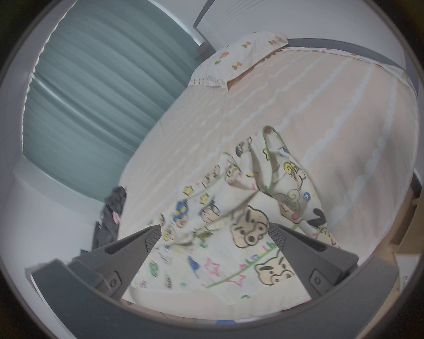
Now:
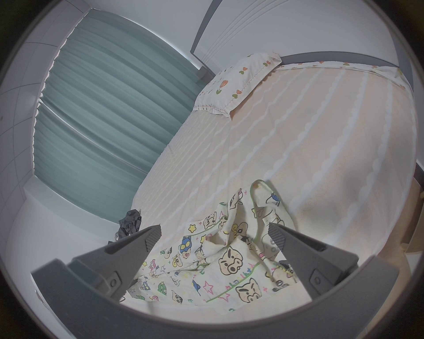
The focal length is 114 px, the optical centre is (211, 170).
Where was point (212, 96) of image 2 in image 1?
[210, 67]
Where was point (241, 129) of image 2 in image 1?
[238, 99]
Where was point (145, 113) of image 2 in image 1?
[138, 87]
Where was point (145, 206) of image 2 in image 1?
[131, 182]
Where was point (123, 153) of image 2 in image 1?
[112, 128]
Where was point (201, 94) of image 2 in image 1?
[199, 68]
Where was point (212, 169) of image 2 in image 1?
[202, 138]
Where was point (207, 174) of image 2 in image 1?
[197, 142]
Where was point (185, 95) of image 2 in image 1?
[182, 70]
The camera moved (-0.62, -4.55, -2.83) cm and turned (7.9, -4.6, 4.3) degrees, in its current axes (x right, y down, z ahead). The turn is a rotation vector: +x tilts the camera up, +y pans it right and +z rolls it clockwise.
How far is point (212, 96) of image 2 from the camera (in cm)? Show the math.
In image 1: (210, 67)
Lens distortion: too large to triangulate
Depth ~ 51.5 cm
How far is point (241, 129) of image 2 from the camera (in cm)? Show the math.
In image 1: (238, 99)
Lens distortion: too large to triangulate
Depth ~ 35.6 cm
